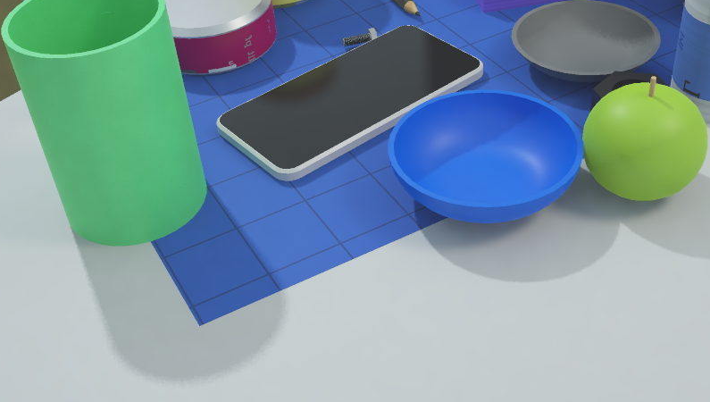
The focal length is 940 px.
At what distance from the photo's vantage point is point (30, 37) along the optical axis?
0.452 metres

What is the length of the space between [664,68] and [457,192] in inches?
6.76

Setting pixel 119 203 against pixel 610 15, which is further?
pixel 610 15

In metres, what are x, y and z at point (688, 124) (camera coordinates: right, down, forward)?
(0.156, -0.036, 0.440)

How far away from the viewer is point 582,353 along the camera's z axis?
402 millimetres

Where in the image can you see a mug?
(109, 108)

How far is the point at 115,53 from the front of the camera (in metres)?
0.409

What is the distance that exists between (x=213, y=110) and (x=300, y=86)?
0.055m

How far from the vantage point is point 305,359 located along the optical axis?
1.348 ft

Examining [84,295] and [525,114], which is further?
[525,114]

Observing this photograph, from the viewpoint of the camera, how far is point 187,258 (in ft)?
1.526

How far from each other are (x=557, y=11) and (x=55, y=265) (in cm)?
34.0

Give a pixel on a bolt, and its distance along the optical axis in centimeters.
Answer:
(360, 37), 60.2 centimeters

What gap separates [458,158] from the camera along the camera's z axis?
1.653ft

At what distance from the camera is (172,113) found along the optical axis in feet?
1.477

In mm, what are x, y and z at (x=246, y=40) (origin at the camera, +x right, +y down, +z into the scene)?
(-68, -100, 583)

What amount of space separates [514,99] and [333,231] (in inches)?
4.85

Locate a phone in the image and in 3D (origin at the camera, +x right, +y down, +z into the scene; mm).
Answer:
[346,101], at (-5, -58, 546)

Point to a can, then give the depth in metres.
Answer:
(219,24), 0.571 metres

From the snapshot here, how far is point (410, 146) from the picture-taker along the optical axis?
1.628 feet
